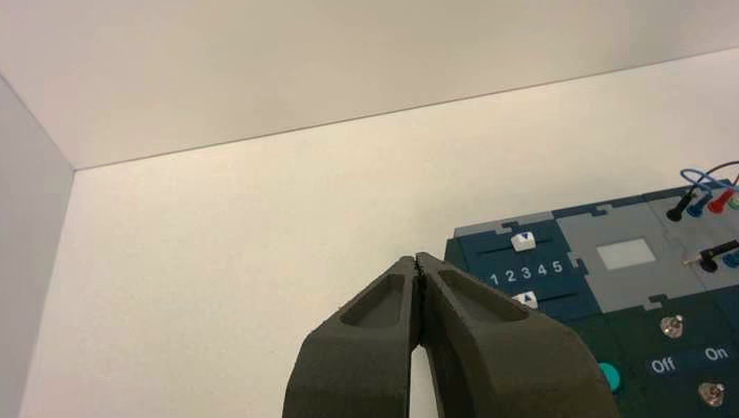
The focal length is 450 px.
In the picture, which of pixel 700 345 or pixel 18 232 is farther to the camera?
pixel 18 232

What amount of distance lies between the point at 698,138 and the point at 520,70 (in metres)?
0.26

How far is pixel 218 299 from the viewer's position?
1.626ft

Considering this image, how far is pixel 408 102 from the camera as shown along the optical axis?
0.65 metres

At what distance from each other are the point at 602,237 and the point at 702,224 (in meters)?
0.10

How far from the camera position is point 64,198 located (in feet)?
1.89

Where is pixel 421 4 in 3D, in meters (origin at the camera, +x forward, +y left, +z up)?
(0.532, -0.063, 0.245)

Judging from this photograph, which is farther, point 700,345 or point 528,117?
point 528,117

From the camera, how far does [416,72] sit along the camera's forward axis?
606 mm

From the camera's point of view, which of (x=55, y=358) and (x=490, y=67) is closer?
(x=55, y=358)

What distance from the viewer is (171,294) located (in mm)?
502

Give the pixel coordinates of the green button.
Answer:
[609, 374]

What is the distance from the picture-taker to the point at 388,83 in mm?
610

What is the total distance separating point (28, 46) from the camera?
47.6 cm

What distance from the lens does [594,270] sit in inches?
15.76

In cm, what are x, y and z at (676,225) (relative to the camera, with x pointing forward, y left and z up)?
(42.2, -29.5, -1.6)

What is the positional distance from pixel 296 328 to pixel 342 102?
311mm

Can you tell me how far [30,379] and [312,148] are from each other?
0.39m
